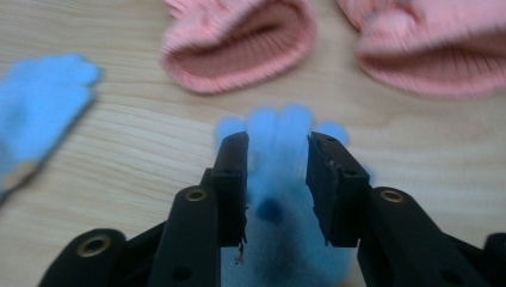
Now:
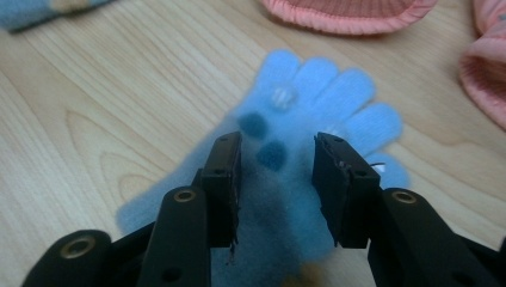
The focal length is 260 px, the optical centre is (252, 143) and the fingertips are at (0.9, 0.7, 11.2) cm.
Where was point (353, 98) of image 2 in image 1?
[300, 129]
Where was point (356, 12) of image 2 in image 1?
[263, 58]
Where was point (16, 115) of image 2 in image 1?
out of view
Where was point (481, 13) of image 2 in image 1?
[349, 12]
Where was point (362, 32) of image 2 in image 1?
[276, 72]
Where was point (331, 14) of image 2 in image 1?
[245, 69]
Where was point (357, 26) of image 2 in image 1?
[270, 69]
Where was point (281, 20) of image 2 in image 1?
[209, 93]
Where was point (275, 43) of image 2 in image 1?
[215, 114]
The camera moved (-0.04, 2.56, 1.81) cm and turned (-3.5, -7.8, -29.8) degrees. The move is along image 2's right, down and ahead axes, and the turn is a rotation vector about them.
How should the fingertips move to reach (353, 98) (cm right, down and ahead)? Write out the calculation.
In image 1: (300, 129)
Lens distortion: small
Without the rotation = (300, 129) rotated by (3.5, 7.8, 29.8) degrees = (341, 149)
Disparity in y = 149 − 98 = 51 px
Pixels from centre = 149 − 143 = 6 px
Depth = (focal length × move down − pixels from centre × move ahead) ÷ disparity = (260 × 2.56 − 6 × 1.81) ÷ 51 = (665.6 − 10.86) ÷ 51 = 654.74 ÷ 51 = 12.8 cm
Right of the camera = (x − centre x) × depth ÷ focal length = (353 − 252) × 12.8 ÷ 260 = 5.0 cm
Down from the camera = (y − centre y) × depth ÷ focal length = (98 − 143) × 12.8 ÷ 260 = -2.2 cm
Offset = (right, down, depth) − fingertips = (5.0, -2.2, 12.8) − (0.9, 0.7, 11.2) = (4.1, -2.9, 1.6) cm
Between the fingers? no
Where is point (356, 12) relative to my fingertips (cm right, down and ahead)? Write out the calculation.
In image 1: (263, 58)
Lens distortion: small
Without the rotation = (263, 58) rotated by (3.5, 7.8, 29.8) degrees = (345, 65)
Disparity in y = 65 − 12 = 53 px
Pixels from centre = 65 − 143 = -78 px
Depth = (focal length × move down − pixels from centre × move ahead) ÷ disparity = (260 × 2.56 − (-78) × 1.81) ÷ 53 = (665.6 − (-141.18)) ÷ 53 = 806.78 ÷ 53 = 15.2 cm
Right of the camera = (x − centre x) × depth ÷ focal length = (356 − 252) × 15.2 ÷ 260 = 6.1 cm
Down from the camera = (y − centre y) × depth ÷ focal length = (12 − 143) × 15.2 ÷ 260 = -7.7 cm
Offset = (right, down, depth) − fingertips = (6.1, -7.7, 15.2) − (0.9, 0.7, 11.2) = (5.2, -8.4, 4.0) cm
Between the fingers? no
